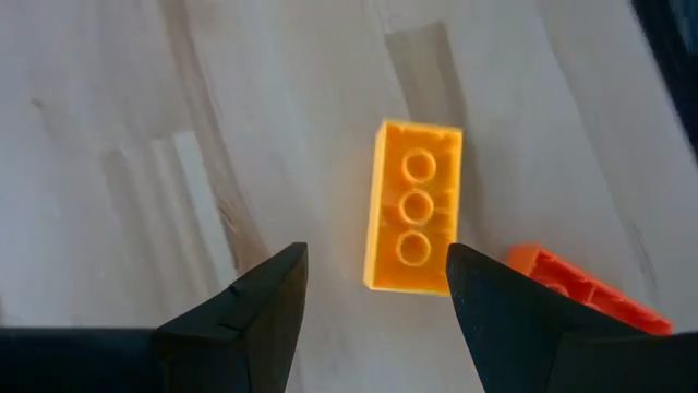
(1) Would it be false to say the orange brick located at <412, 222> is to the right of the red block located at <531, 260> from the camera's view? Answer in JSON.
Solution: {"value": "yes"}
(2) Which vertical rule-of-thirds line is the red block located at <531, 260> nearer to: left or right? Answer in JSON.
Solution: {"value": "right"}
